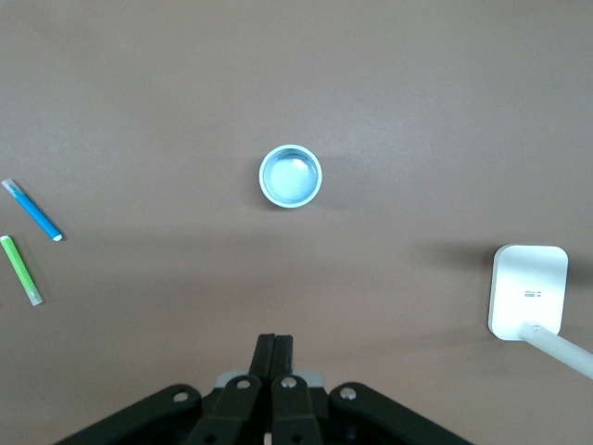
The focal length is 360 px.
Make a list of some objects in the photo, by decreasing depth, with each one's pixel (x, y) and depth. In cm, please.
- green marker: [6, 241]; 61.5 cm
- white lamp: [528, 286]; 60.8 cm
- blue marker: [23, 199]; 60.0 cm
- light blue round bowl: [290, 175]; 57.3 cm

